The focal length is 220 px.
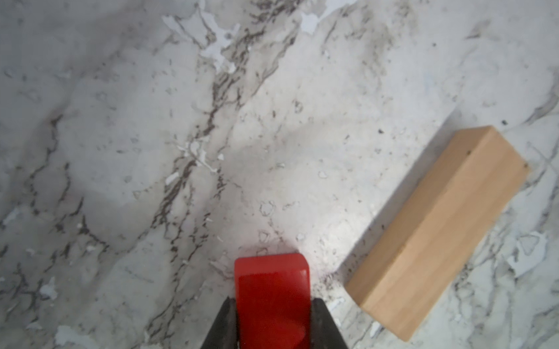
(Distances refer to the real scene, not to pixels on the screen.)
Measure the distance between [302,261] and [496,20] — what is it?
0.455 feet

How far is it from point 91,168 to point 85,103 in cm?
2.3

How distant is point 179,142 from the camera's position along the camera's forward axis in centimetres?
8.9

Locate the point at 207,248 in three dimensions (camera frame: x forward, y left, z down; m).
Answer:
(0.094, 0.031, 0.030)

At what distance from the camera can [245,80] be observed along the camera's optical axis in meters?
0.092

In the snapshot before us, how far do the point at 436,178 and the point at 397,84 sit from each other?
43mm

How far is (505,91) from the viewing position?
11.6cm

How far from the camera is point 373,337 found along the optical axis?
11.3 centimetres

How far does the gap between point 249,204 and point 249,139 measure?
0.026 meters

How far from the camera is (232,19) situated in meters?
0.089

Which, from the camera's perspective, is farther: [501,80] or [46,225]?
[501,80]

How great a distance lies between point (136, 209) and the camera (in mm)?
87

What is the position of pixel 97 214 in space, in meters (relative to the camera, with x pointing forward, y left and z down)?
(0.084, 0.073, 0.015)

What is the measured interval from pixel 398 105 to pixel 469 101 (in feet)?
0.123

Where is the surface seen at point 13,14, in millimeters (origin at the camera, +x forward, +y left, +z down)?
(75, 94, -53)

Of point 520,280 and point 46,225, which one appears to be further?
point 520,280

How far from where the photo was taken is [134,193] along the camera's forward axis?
0.284 ft

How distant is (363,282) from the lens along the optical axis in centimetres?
9.9

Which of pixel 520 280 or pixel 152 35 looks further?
pixel 520 280

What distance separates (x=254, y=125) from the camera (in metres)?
0.094

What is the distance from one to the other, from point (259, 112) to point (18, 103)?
3.49 inches
